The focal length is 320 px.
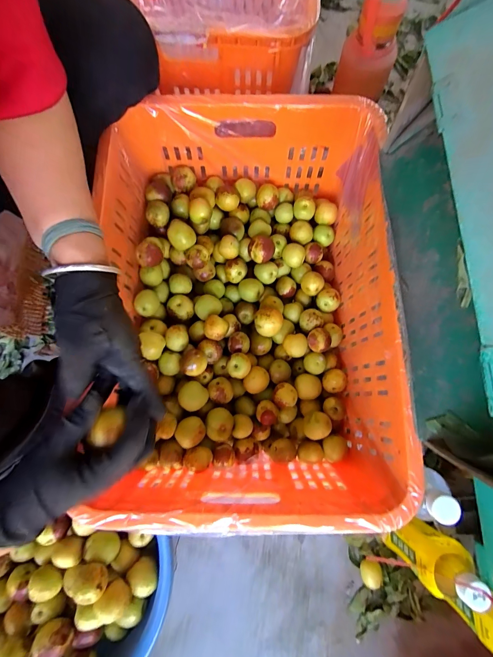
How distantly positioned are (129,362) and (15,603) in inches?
18.15

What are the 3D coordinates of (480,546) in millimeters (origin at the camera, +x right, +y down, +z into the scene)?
(316, 295, 425)

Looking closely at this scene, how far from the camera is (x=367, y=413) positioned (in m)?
0.422

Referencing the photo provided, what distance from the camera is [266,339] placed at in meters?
0.512

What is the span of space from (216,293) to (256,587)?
1.663 feet

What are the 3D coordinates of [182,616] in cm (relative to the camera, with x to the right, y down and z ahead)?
(-10.8, 49.0, 53.7)

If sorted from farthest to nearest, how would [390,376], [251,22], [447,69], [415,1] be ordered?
1. [415,1]
2. [251,22]
3. [390,376]
4. [447,69]

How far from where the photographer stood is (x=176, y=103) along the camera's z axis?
42.8cm

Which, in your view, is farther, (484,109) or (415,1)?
(415,1)

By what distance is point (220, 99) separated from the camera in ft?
1.391

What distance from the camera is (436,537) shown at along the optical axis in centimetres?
42.8

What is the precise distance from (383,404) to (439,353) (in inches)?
5.77

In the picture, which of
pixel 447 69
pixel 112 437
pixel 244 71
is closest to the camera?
pixel 447 69

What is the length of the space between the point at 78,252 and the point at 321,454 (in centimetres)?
40.2

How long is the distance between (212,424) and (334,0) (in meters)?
1.042

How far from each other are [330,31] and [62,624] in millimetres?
1256

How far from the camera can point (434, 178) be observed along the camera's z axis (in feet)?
0.924

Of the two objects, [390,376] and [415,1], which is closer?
[390,376]

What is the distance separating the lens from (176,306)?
495 millimetres

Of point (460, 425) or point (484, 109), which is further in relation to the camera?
point (460, 425)

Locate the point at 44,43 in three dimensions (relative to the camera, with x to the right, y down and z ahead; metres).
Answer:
(-0.146, -0.206, 0.232)

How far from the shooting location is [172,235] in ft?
1.574

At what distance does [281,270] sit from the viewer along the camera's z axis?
54.7 centimetres
